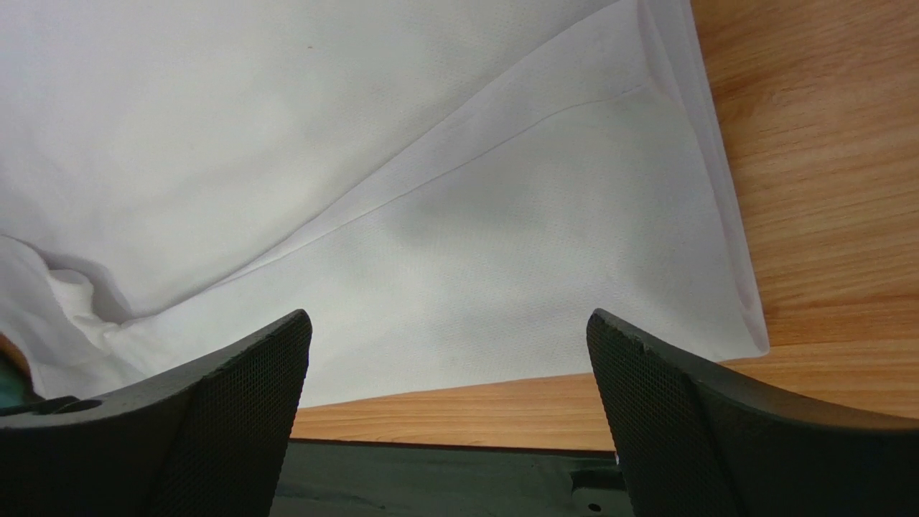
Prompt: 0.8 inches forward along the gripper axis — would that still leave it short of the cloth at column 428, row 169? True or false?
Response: true

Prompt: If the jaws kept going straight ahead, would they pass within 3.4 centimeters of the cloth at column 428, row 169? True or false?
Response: true

